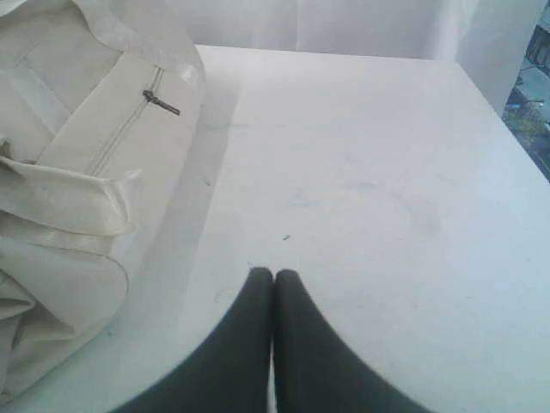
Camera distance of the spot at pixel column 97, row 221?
It's roughly 25.8 cm from the lens.
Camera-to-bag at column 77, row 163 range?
Estimated at 28.9 cm.
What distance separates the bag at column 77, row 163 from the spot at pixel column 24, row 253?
approx 8.6 cm
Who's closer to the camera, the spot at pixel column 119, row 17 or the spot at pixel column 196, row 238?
The spot at pixel column 196, row 238.
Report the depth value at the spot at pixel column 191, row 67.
44.9 cm or so.
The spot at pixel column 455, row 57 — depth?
Its depth is about 76.6 cm.
